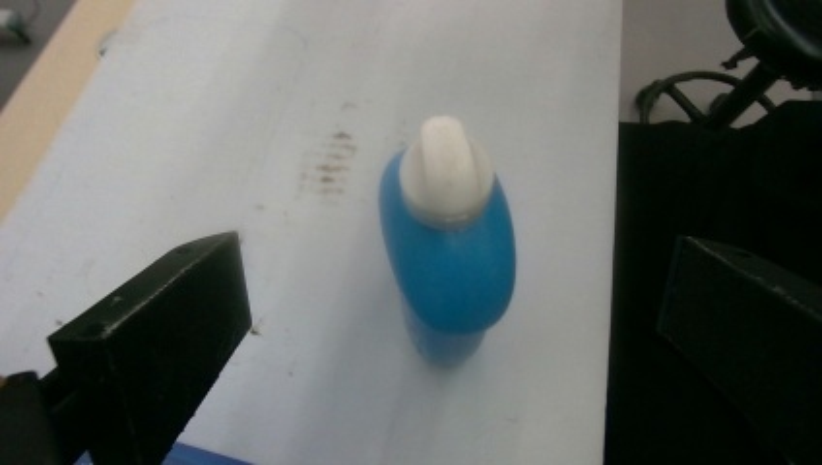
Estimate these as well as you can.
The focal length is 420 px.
Measured across, the white cap comes to 33 millimeters.
From where the picture was taken, the bottle is about 141 millimeters away.
